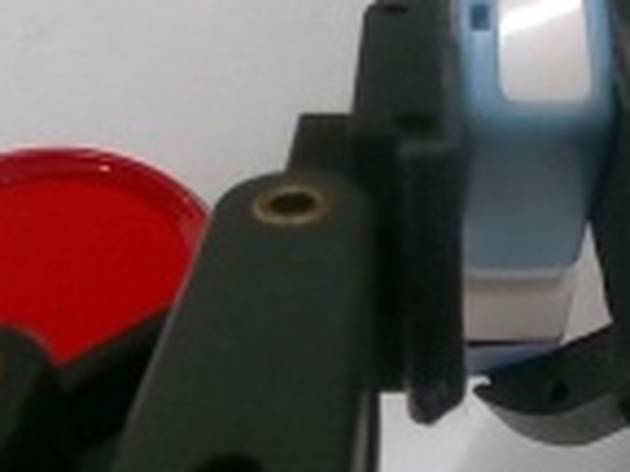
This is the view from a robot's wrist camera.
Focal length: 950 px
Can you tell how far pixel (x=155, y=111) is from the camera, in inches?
9.8 in
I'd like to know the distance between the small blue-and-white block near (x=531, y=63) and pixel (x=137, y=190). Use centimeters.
13.5 cm
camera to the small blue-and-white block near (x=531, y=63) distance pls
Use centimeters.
9.4 cm
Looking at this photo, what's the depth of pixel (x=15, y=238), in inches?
8.2 in
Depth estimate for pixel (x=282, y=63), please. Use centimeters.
26.2 cm
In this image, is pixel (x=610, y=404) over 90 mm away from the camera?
yes
